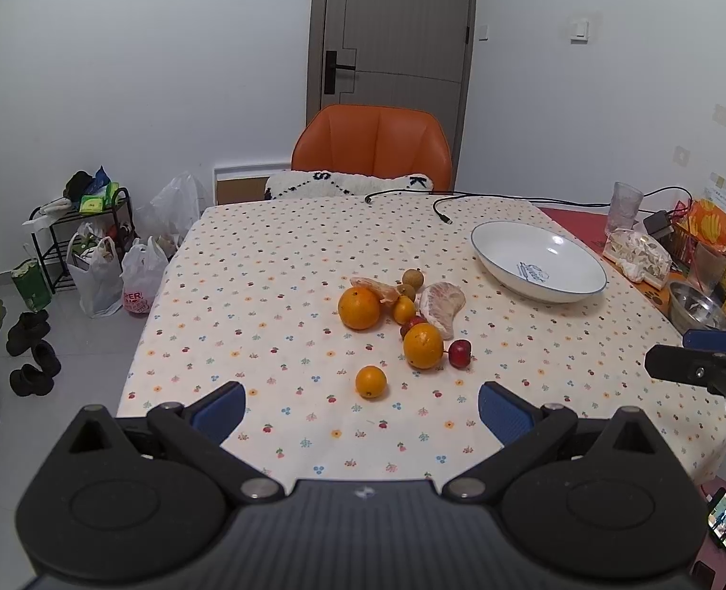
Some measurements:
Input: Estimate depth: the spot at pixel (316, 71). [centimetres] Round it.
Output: Roughly 148 cm from the viewpoint.
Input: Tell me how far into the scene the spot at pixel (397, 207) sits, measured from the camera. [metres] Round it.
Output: It's roughly 0.65 m from the lens.
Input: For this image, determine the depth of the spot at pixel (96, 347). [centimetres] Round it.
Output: 127 cm.
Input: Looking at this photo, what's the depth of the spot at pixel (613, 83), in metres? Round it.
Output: That's 0.80 m.
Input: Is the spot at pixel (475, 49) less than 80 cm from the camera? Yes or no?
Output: no
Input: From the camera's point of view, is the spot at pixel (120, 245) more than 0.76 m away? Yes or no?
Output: yes
